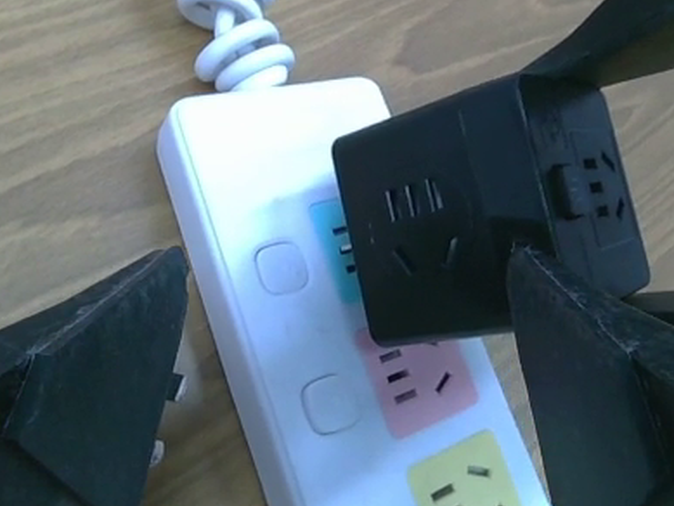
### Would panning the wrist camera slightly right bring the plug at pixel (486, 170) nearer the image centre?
yes

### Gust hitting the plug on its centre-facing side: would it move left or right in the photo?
right

